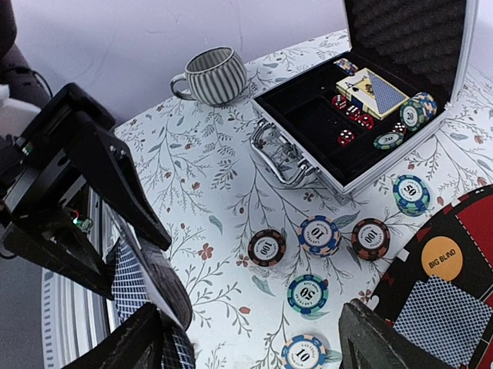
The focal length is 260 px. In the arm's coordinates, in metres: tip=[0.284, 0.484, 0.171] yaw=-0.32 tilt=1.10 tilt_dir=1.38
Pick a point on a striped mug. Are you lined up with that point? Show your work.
Striped mug: at (214, 74)
Where the gripper would land if it went straight down: (292, 335)
Gap right in the picture ≈ -0.071 m
Gap up in the picture ≈ 0.345 m
Picture right, in the arm's axes = (cos(yaw), sin(yaw)) = (cos(-0.32), sin(-0.32)) = (0.949, -0.315)
Picture up, in the arm's axes = (-sin(yaw), cos(yaw)) = (0.315, 0.949)
Move = gap right · picture right + gap up · picture up = -0.071 · (0.949, -0.315) + 0.345 · (0.315, 0.949) = (0.041, 0.350) m
Goal = tip + move = (0.284, 0.484) + (0.041, 0.350) = (0.325, 0.834) m
Distance to move = √(0.041² + 0.350²) = 0.352 m
Lined up (within 0.02 m)? 0.352 ≥ 0.02, so no
